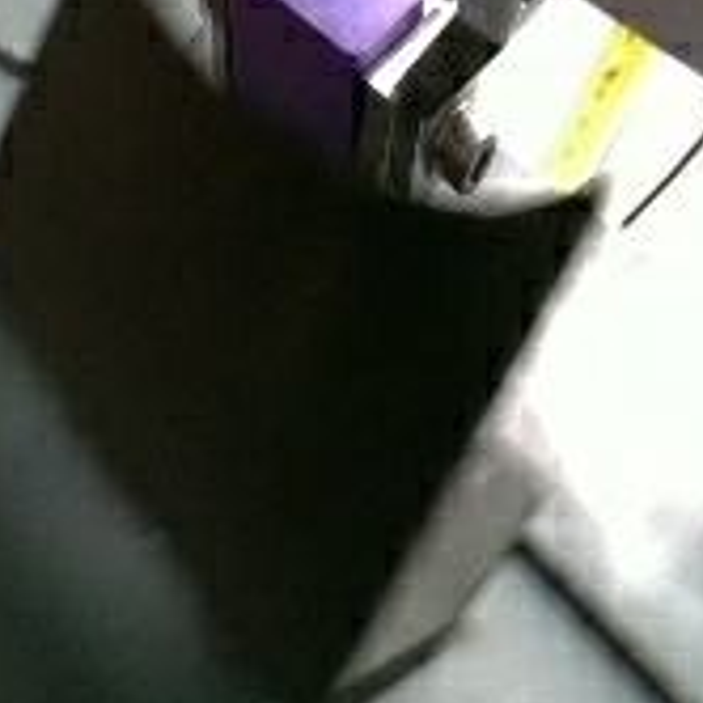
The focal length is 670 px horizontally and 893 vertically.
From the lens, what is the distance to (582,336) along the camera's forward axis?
0.381 m

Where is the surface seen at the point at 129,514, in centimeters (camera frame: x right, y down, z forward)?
(-3.8, 2.1, 11.1)

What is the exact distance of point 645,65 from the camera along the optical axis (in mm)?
510

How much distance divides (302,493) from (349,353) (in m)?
0.018

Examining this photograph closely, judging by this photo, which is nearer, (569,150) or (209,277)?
(209,277)

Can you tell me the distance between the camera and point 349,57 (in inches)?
4.21

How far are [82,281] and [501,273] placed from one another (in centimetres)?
8.3

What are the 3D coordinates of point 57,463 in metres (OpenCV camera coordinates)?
(-0.049, 0.014, 0.107)

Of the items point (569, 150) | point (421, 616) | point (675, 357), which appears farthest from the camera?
point (569, 150)

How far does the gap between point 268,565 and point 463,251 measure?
0.157 ft

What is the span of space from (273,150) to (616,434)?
0.282 meters

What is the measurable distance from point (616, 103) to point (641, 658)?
331mm

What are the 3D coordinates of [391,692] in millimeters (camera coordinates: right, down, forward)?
(7, 49, 130)

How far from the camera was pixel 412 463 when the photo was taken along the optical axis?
10.0 cm

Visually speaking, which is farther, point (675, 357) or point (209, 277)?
point (675, 357)

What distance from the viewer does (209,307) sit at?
0.384 ft

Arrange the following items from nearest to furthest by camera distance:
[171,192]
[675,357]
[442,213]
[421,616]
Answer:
[442,213], [171,192], [421,616], [675,357]

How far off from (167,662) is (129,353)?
0.049 m

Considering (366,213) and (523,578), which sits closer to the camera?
(366,213)

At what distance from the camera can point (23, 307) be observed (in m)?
0.137

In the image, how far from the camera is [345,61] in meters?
0.108

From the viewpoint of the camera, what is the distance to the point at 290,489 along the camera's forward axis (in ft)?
0.352

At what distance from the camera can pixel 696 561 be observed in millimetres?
317
